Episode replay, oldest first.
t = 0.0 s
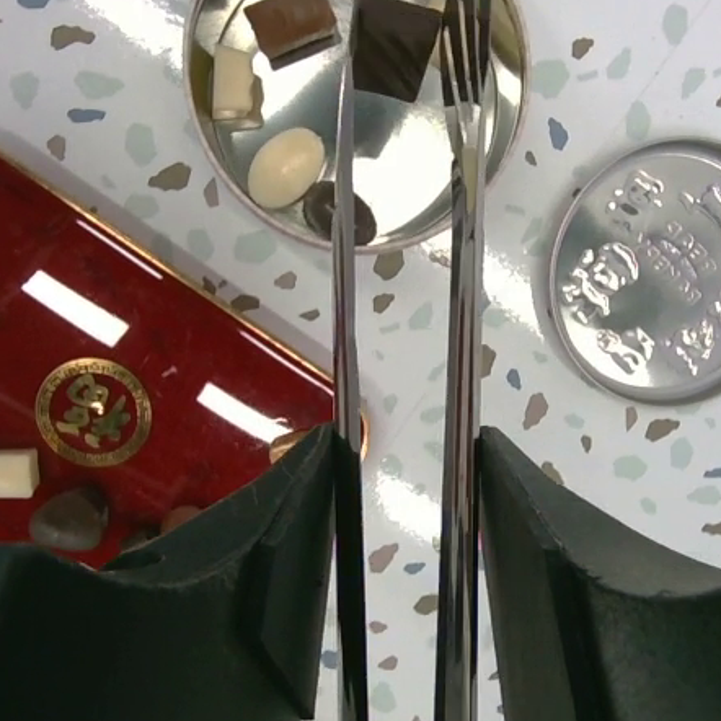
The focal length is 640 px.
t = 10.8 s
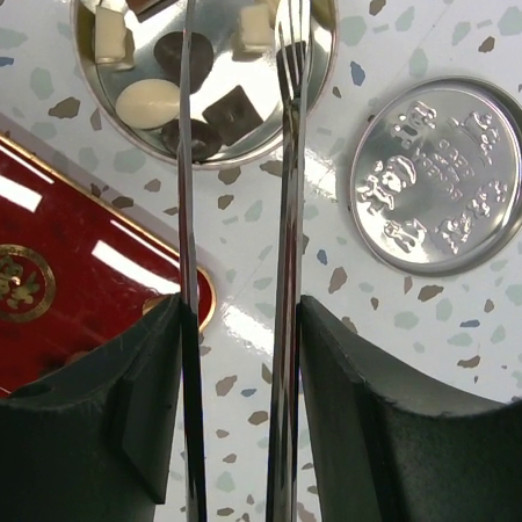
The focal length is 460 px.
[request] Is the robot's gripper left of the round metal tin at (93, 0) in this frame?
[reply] No.
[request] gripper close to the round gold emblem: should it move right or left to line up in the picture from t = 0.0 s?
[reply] left
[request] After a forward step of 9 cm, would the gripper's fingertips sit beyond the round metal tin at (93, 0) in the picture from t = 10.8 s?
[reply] No.
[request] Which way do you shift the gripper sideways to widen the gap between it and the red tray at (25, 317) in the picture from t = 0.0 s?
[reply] right
